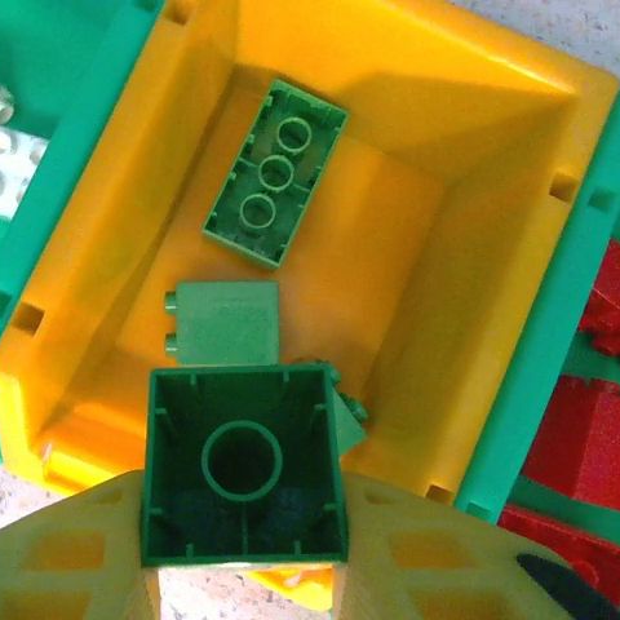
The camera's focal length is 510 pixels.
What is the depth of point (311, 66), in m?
0.17
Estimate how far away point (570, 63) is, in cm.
13.5
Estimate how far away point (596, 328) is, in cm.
19.4
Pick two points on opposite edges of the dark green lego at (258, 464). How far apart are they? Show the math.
True span ≈ 3.1 cm
Opposite edges: (145, 467), (337, 463)
Span in the image = √((337 − 145)² + (467 − 463)²) = 192 px
